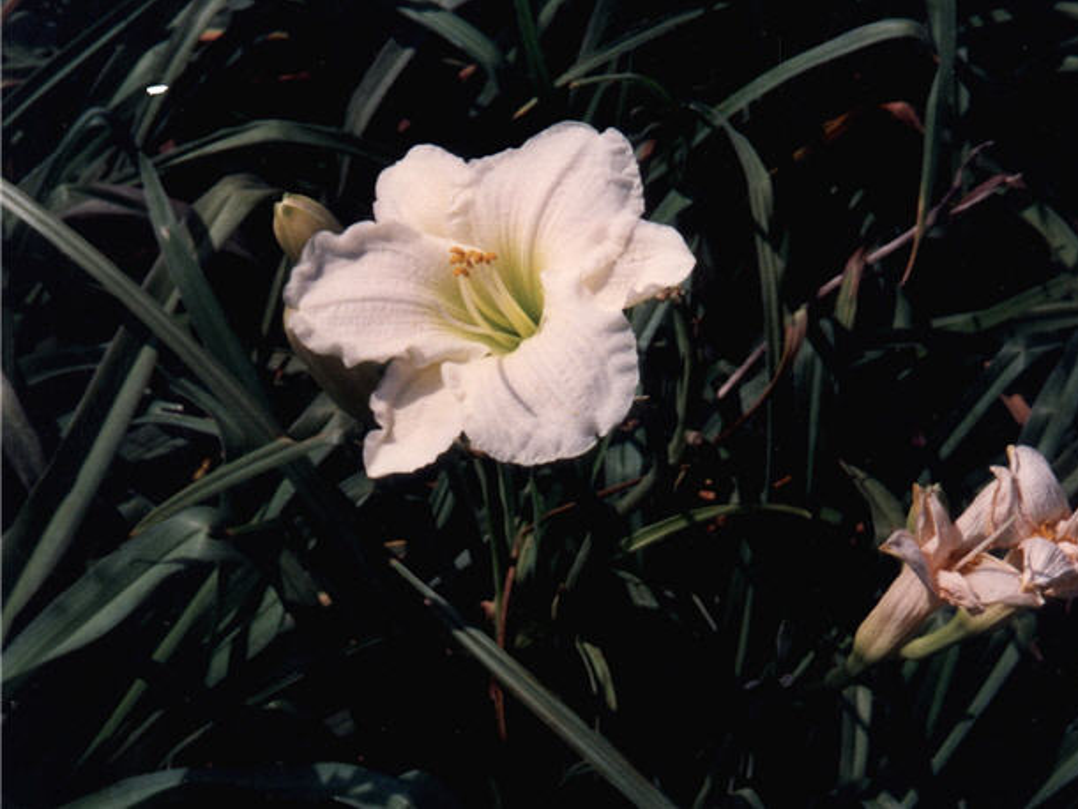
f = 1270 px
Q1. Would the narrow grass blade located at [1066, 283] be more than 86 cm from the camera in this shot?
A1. No.

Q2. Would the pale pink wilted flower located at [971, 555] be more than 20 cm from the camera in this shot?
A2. Yes.

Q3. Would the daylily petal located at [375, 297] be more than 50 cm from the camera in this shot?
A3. No.

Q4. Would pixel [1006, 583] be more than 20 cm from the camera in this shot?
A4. Yes.

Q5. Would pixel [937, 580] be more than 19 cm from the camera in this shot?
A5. Yes.

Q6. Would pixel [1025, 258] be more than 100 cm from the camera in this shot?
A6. No.

